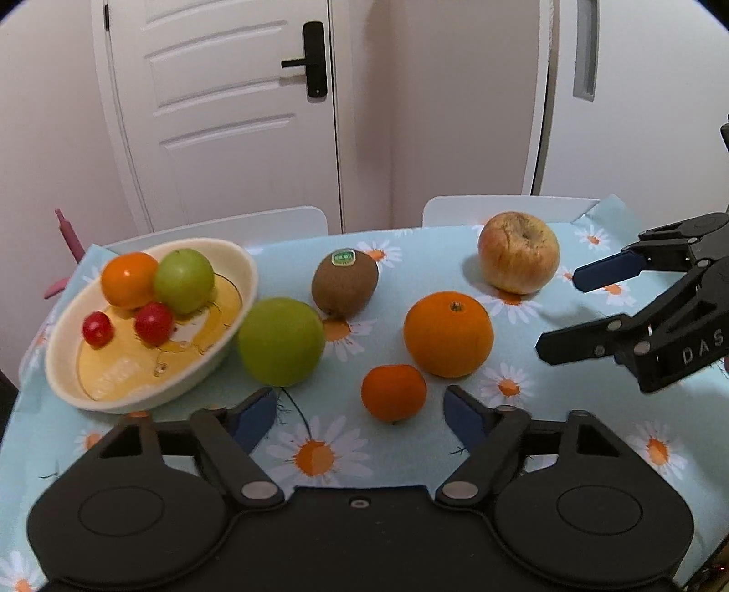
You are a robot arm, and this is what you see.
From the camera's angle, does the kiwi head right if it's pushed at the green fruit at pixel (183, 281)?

no

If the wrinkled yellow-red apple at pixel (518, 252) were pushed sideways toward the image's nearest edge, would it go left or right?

right

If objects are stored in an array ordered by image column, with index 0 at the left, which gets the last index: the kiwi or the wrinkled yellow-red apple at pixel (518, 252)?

the wrinkled yellow-red apple

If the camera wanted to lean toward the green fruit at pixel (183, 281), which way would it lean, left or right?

left

